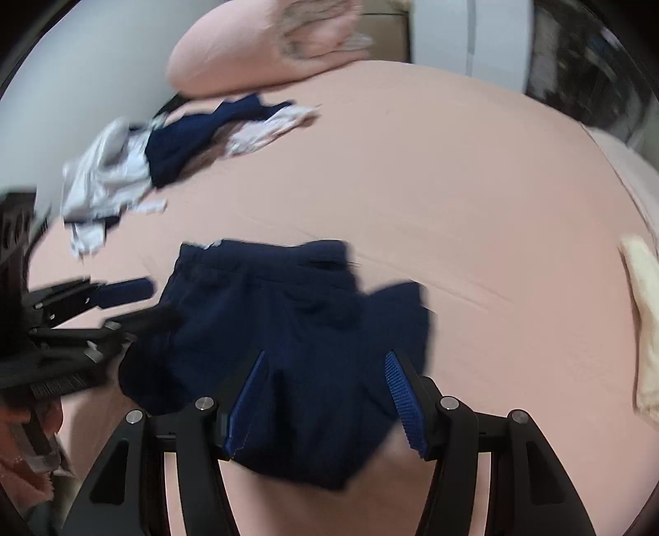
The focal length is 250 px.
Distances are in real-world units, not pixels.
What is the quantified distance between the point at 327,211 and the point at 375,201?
0.055 metres

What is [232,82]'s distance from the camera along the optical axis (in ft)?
1.853

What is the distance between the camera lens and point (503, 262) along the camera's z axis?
213mm

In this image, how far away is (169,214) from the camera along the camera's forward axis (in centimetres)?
30.2

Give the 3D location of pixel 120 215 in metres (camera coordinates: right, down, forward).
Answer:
(-0.347, -0.111, 0.306)

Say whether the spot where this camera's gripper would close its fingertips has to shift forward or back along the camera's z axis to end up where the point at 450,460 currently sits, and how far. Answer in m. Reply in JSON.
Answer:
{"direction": "back", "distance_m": 0.080}

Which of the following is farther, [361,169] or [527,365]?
[361,169]

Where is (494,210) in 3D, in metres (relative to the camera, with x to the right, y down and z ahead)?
(0.201, -0.087, 0.252)

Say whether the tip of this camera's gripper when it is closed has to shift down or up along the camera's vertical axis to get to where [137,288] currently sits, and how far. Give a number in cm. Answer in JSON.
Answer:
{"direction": "up", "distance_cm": 3.1}

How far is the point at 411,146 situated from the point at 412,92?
324 mm

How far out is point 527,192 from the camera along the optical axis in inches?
10.55

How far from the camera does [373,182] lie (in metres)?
0.288

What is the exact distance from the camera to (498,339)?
6.88 inches

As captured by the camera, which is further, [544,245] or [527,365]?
[544,245]

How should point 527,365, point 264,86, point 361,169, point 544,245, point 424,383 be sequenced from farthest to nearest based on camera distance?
point 264,86, point 361,169, point 544,245, point 527,365, point 424,383

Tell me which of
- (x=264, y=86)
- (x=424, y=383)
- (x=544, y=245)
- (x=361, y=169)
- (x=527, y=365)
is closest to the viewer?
(x=424, y=383)

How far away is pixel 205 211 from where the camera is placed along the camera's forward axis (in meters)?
0.293

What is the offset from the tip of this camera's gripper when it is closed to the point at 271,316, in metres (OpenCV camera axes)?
(-0.040, -0.013, 0.041)

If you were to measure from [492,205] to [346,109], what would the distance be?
1.140 feet

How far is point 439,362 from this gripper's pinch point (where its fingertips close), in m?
0.097

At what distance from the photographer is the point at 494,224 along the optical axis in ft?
0.788

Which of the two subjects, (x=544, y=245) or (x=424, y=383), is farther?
(x=544, y=245)

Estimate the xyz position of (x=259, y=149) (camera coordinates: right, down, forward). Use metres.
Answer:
(-0.112, -0.213, 0.360)

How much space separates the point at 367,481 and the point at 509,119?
0.751 m

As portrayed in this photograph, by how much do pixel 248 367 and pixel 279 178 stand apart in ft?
0.900

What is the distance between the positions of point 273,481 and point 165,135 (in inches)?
19.65

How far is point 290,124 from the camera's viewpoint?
37.2cm
